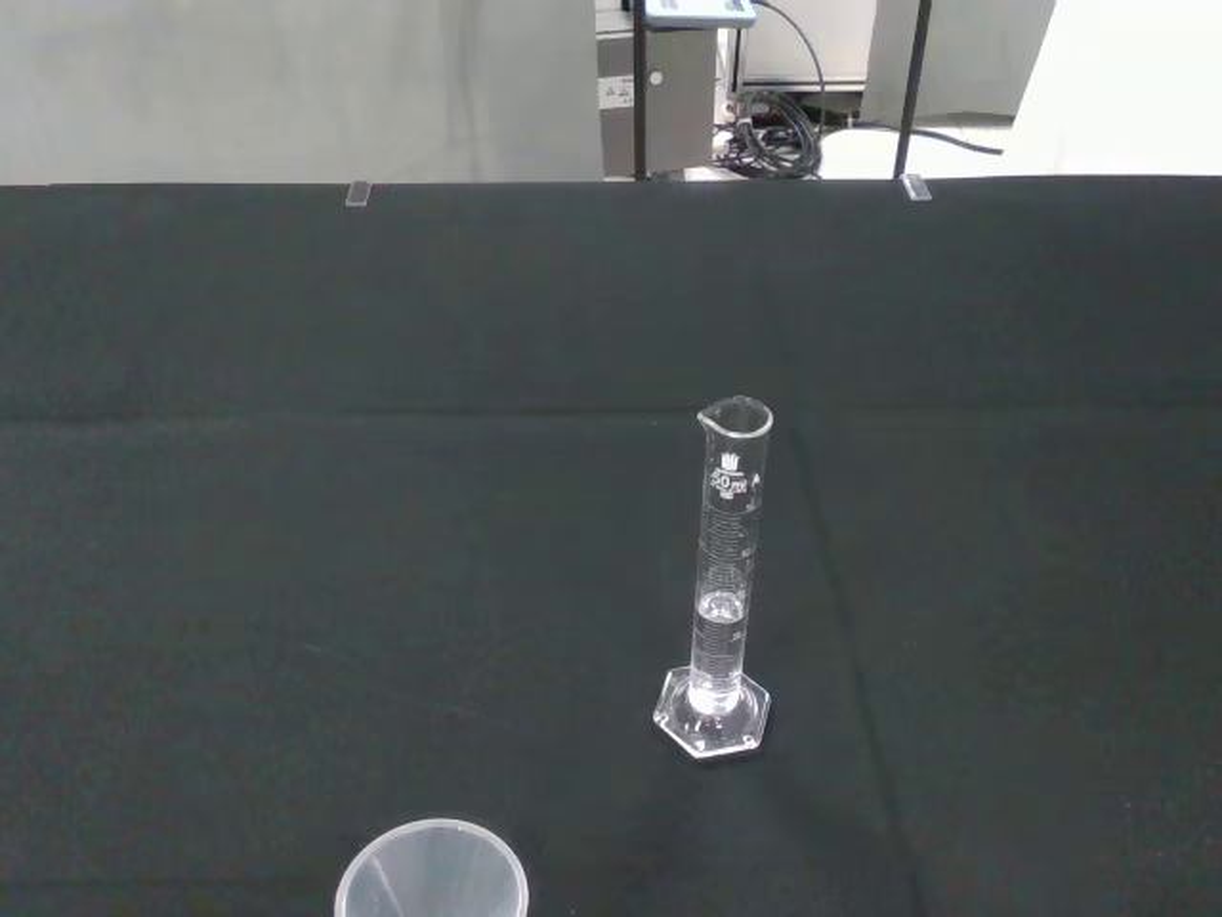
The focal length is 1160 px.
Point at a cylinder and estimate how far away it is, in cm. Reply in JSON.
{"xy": [724, 581], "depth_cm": 53.5}
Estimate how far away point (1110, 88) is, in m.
1.319
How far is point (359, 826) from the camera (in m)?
0.561
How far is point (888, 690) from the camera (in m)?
0.627
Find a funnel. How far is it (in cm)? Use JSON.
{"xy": [430, 875], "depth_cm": 40.4}
